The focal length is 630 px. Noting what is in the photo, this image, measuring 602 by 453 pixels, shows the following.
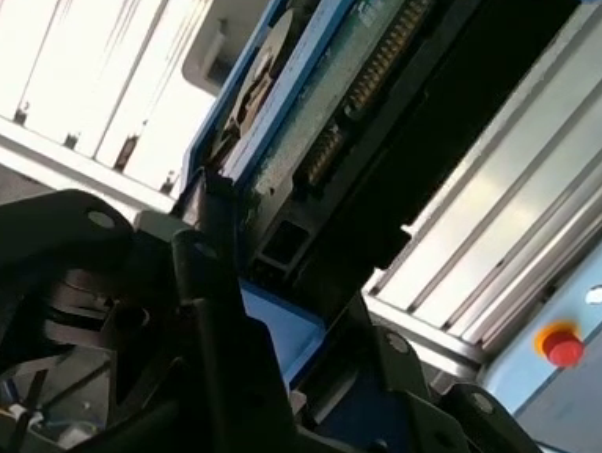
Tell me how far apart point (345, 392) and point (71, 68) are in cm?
38.5

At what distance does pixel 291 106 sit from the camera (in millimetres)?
152

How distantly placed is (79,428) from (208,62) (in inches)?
59.63

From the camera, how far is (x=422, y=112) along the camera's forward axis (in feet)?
0.391

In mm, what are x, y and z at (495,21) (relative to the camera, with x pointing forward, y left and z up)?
(113, -32, 34)

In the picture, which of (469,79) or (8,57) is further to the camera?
(8,57)

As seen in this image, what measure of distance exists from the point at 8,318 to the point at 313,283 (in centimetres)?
6.3

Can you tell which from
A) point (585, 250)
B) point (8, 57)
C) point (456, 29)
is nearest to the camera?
point (456, 29)

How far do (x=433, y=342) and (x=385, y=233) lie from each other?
18.78 inches

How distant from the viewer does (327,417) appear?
124mm

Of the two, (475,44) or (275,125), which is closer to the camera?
(475,44)

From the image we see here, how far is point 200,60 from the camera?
43.3 cm

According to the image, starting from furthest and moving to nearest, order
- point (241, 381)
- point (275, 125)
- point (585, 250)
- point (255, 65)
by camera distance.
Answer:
1. point (585, 250)
2. point (255, 65)
3. point (275, 125)
4. point (241, 381)

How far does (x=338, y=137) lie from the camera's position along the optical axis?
124mm

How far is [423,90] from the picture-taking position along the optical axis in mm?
118

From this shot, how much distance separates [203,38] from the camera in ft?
1.408

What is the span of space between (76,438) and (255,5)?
1572 millimetres

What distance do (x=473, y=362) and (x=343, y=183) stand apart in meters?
0.518

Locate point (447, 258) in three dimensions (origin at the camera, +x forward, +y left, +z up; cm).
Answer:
(54.3, -12.2, -2.8)

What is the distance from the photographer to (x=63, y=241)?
0.096m

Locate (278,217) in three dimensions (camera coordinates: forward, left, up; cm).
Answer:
(12.7, 0.5, 0.2)

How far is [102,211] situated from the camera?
11.0 centimetres
